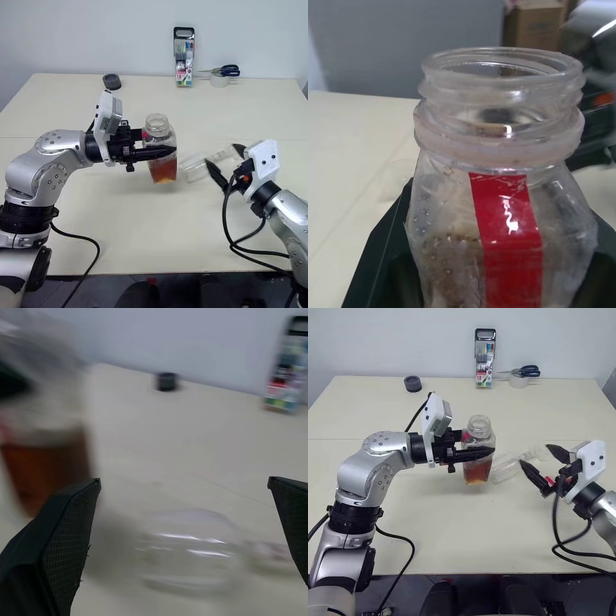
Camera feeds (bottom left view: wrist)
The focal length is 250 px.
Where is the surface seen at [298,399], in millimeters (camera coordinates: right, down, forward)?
(309, -134, 525)

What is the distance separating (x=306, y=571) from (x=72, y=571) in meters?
0.070

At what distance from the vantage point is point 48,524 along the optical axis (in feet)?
0.214

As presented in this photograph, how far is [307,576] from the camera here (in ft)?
0.244

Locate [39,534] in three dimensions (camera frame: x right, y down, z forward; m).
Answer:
(-0.028, 0.018, 0.063)

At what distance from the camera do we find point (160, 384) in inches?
26.12

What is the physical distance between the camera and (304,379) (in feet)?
1.691

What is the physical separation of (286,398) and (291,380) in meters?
0.040

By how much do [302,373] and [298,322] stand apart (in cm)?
10.7

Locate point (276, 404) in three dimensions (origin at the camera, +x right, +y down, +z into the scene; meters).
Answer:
(0.274, -0.129, 0.551)

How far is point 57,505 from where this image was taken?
73 millimetres

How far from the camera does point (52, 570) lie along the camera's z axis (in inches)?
2.41

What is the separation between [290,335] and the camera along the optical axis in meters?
0.520

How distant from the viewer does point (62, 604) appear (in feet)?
0.216

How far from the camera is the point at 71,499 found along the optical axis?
0.245 ft
